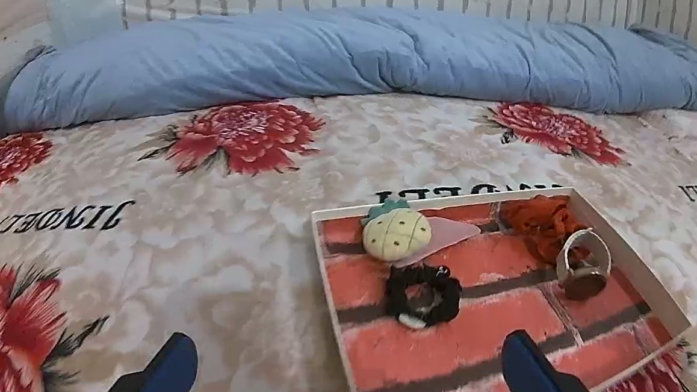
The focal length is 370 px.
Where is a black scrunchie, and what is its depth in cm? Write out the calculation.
Position in the image: (402, 279)
Endpoints: (386, 296), (459, 296)
Size in pixels = 459 - 386 = 73 px
Physical size ≈ 6.1 cm
Depth = focal length · physical size / size in pixels = 370 · 6.1 / 73 = 30.9 cm
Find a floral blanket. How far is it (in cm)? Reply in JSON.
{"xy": [88, 243], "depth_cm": 36.0}
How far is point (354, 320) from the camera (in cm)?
29.7
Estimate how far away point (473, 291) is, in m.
0.322
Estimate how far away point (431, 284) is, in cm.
31.9
